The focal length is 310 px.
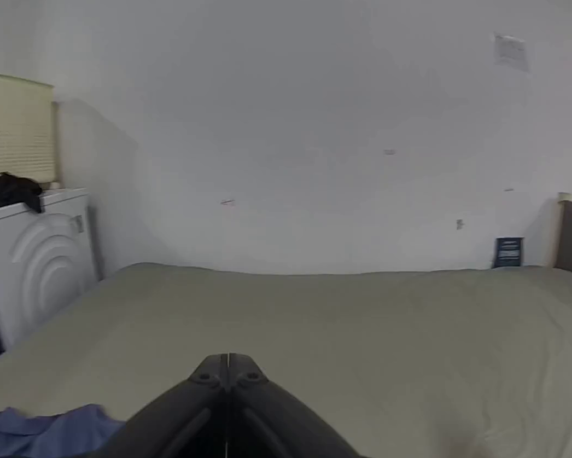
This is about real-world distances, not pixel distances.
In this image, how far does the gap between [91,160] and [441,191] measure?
59.81 inches

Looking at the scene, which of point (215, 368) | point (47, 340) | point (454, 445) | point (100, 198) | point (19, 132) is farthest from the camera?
point (100, 198)

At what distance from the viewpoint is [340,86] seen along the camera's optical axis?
1.120m

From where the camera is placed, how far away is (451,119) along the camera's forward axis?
1139 mm

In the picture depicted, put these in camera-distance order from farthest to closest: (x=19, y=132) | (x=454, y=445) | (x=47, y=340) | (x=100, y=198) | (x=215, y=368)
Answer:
(x=100, y=198), (x=19, y=132), (x=47, y=340), (x=454, y=445), (x=215, y=368)

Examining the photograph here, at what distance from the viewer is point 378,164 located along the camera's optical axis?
1.182 meters

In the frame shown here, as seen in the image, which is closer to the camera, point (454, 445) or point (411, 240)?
point (454, 445)

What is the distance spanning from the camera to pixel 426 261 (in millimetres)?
1256

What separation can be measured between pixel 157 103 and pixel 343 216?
88.2 centimetres

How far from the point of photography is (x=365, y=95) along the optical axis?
3.699 ft

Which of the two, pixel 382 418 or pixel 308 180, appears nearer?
pixel 382 418

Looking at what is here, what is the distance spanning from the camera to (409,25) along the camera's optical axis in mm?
1060

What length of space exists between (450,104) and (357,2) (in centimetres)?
55.9

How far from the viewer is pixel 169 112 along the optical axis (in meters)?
1.141

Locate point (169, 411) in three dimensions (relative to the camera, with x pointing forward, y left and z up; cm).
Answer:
(7.0, 2.9, -4.9)

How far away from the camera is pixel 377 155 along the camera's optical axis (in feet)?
3.854

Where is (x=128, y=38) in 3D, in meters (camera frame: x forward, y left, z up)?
(1.060, 0.648, 0.844)

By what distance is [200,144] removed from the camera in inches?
46.04

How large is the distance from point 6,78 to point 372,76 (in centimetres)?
142.1

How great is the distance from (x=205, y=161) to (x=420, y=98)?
0.910 meters

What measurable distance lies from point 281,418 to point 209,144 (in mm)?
1201

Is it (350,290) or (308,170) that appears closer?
(350,290)

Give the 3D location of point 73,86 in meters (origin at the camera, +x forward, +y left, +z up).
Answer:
(1.100, 0.955, 0.676)
